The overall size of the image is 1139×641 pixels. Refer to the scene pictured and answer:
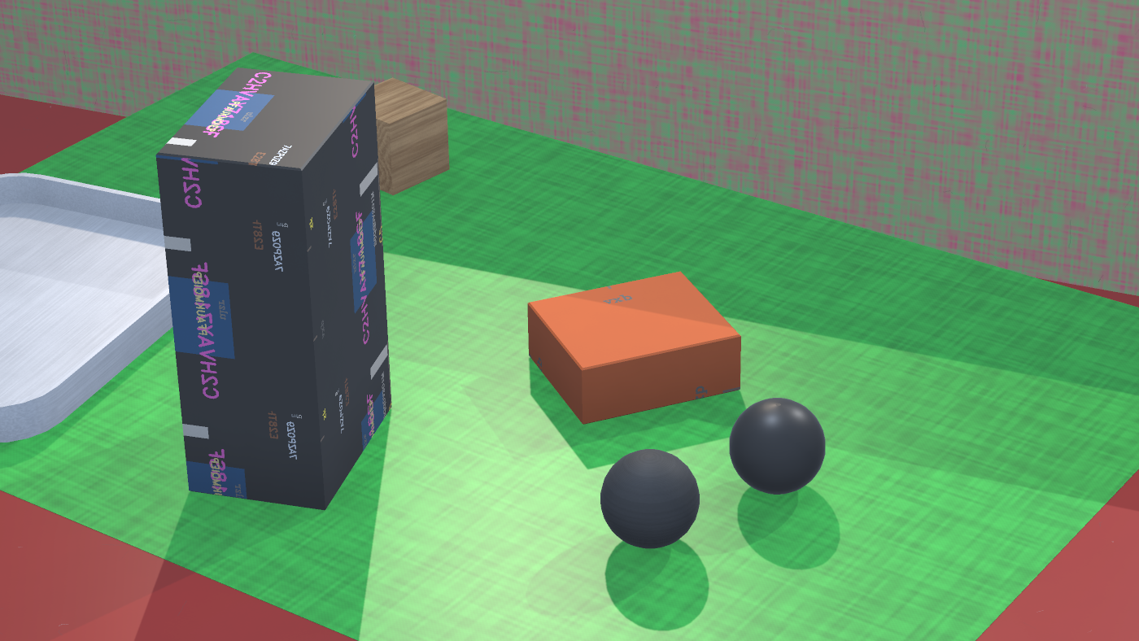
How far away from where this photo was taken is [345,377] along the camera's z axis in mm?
1213

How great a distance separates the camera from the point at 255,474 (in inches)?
47.59

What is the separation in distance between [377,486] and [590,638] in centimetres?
15.1

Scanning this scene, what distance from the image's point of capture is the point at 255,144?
114.7 centimetres

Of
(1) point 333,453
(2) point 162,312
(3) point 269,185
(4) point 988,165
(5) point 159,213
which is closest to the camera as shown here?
(3) point 269,185

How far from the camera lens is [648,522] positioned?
1154 mm

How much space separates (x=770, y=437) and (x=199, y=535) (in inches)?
9.98

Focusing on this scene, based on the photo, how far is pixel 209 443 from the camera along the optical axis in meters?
1.207

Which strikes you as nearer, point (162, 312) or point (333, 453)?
point (333, 453)

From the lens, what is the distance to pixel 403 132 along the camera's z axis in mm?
1470

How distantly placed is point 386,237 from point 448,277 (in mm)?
57

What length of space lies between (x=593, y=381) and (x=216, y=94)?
219 mm

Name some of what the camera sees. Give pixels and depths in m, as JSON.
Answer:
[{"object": "block", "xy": [409, 135], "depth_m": 1.474}, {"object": "box", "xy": [277, 285], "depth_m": 1.157}]

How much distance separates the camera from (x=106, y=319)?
1358mm

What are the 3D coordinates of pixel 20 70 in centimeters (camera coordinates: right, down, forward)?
(-40.7, -18.5, 202.1)

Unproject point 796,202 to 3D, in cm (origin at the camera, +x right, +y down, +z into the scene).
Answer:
(15.1, -7.9, 181.0)

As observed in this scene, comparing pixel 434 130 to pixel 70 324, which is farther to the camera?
pixel 434 130

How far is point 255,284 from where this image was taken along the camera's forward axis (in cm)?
116.0
